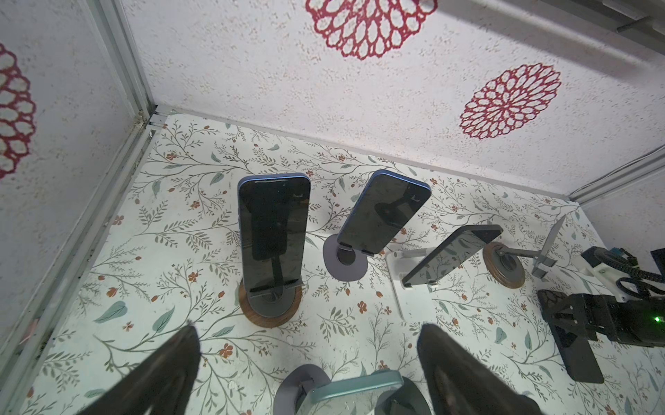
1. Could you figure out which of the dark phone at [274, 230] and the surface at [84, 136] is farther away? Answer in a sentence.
My answer is the surface at [84, 136].
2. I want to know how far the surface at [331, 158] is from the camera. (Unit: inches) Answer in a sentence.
It's about 20.5 inches away.
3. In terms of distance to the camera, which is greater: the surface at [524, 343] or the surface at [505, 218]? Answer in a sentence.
The farther one is the surface at [505, 218].
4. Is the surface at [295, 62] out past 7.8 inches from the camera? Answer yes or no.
Yes.
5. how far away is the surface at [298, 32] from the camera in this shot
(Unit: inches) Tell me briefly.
About 15.3 inches.
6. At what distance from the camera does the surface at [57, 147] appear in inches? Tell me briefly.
About 12.9 inches from the camera.
